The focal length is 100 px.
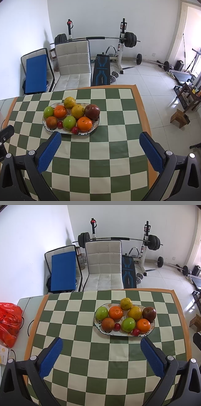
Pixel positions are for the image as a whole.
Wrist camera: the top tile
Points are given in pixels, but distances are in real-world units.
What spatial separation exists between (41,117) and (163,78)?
242.7 centimetres

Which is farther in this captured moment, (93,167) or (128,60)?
(128,60)

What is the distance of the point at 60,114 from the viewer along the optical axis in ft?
1.297

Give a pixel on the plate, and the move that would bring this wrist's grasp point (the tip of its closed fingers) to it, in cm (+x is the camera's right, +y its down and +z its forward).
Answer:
(97, 124), offset (-1.5, 5.6, 26.8)

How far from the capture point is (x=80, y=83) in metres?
1.038

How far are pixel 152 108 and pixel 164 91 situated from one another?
629 mm

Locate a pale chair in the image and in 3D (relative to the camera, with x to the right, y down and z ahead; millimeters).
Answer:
(73, 62), at (-314, -458, 1035)

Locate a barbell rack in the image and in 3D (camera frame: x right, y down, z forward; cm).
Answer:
[122,43], at (43.7, -113.9, 162.0)

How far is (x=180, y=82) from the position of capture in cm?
172.7

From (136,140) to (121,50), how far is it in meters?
1.882

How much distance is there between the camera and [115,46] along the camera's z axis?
190.4 centimetres

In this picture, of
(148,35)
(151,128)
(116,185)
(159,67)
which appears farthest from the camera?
(159,67)

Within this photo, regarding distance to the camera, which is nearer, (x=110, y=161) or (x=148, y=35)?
(x=110, y=161)

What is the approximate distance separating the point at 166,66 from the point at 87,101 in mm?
2591

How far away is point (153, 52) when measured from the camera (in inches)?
80.07

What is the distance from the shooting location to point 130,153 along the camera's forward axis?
0.338m

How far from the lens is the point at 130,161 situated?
31.6 centimetres

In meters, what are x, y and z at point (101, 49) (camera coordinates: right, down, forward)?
(0.018, -1.176, 1.961)

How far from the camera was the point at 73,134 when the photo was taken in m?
0.363

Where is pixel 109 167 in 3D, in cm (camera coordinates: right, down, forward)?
(3.5, 25.9, 30.4)
